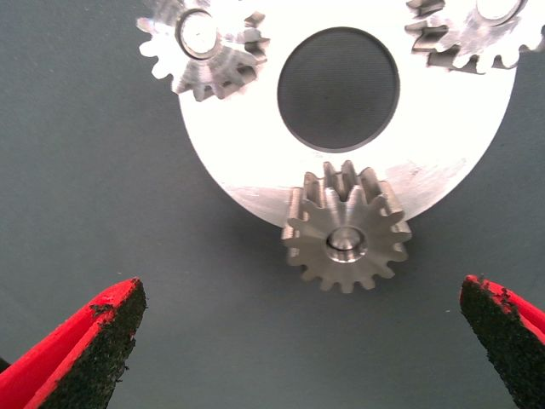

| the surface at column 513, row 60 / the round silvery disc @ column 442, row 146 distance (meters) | 0.045 |
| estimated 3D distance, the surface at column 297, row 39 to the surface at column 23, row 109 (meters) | 0.138 |
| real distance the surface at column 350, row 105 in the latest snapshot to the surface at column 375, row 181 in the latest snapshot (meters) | 0.035 |
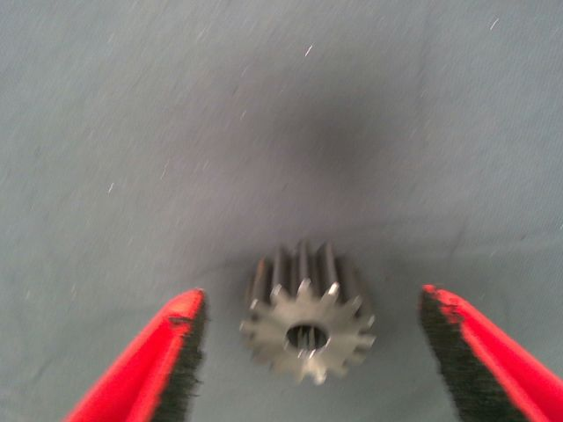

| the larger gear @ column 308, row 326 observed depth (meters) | 0.103 |
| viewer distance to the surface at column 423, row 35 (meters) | 0.105 |
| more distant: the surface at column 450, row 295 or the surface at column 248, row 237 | surface at column 248, row 237 |
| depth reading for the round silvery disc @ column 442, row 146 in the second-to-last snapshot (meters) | 0.141 |
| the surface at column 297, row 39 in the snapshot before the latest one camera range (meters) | 0.127 |
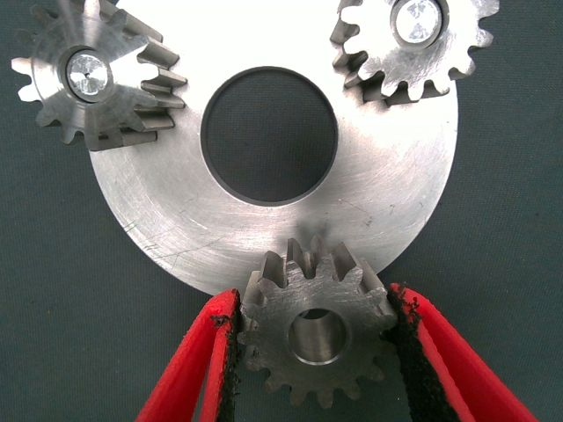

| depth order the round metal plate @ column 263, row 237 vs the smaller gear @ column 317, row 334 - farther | round metal plate |
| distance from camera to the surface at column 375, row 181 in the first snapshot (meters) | 0.140 |
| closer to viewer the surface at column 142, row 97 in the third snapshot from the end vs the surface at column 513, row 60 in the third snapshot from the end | surface at column 513, row 60 in the third snapshot from the end |
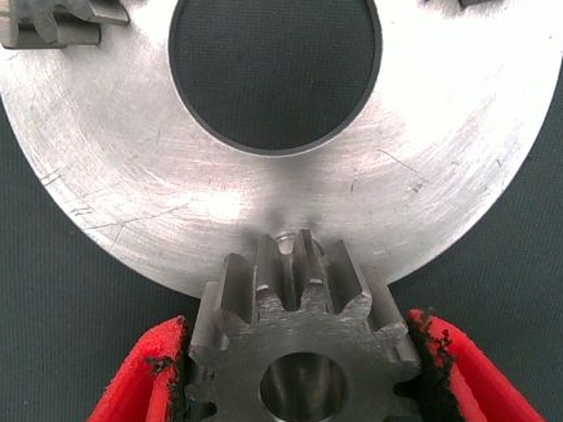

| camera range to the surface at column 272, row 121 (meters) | 0.127 |
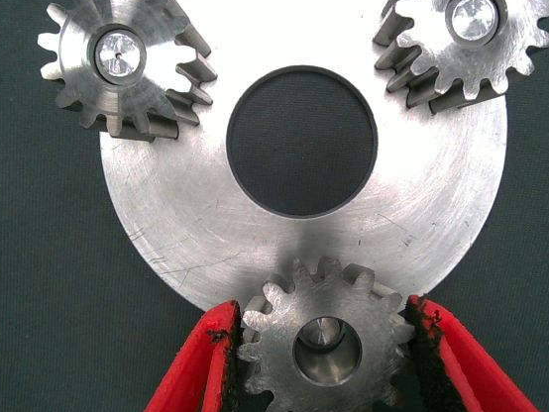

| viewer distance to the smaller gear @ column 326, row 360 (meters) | 0.090 |
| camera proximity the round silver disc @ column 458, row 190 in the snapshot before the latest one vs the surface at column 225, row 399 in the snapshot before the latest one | surface at column 225, row 399 in the snapshot before the latest one |
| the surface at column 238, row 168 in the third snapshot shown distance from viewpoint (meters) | 0.132 |
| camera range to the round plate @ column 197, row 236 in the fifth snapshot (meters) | 0.134 |
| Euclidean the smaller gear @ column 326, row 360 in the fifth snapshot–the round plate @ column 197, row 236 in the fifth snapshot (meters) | 0.065 |
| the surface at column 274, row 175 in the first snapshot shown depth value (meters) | 0.154 |
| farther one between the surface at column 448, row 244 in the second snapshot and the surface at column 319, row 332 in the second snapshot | surface at column 448, row 244 in the second snapshot |
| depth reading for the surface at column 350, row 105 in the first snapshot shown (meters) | 0.142 |
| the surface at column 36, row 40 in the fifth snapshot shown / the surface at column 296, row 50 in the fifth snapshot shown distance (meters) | 0.091 |
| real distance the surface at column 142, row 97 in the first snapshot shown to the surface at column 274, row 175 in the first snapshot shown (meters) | 0.070 |
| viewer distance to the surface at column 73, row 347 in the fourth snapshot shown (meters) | 0.148 |
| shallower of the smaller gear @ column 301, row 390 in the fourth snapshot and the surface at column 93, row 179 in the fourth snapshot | smaller gear @ column 301, row 390 in the fourth snapshot |
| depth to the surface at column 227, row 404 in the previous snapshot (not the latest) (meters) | 0.085 |
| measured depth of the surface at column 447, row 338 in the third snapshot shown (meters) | 0.073 |
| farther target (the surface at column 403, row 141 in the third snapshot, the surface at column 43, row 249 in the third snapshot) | surface at column 43, row 249 in the third snapshot |
